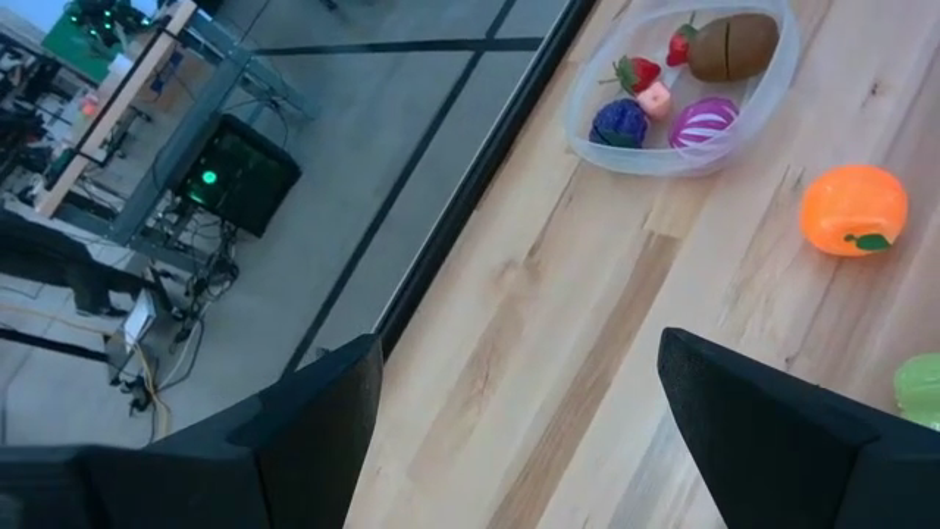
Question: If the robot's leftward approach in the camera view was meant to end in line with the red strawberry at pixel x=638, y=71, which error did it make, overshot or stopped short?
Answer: overshot

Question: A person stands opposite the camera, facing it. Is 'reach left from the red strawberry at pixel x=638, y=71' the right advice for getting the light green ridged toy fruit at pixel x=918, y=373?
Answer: yes

